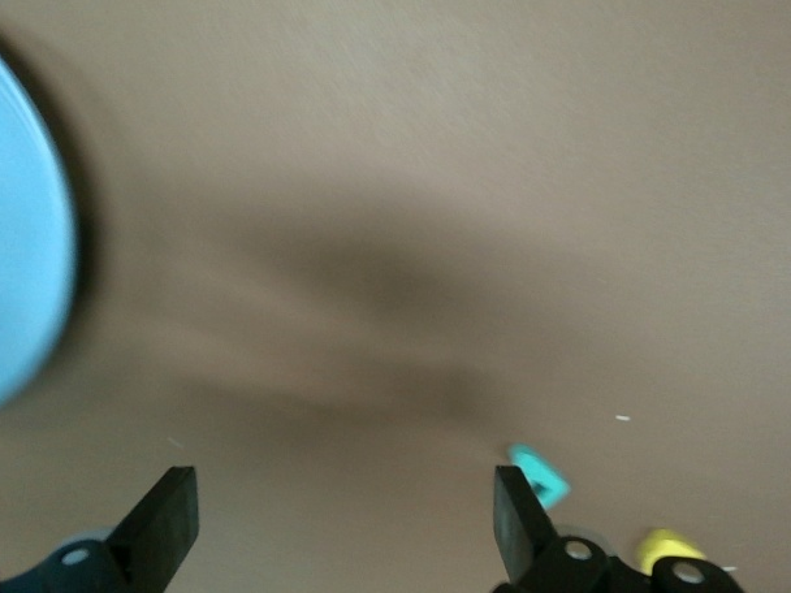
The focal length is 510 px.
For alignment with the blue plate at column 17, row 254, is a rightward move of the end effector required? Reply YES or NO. NO
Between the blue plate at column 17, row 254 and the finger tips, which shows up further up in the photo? the blue plate at column 17, row 254
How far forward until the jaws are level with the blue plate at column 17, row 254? 63 millimeters
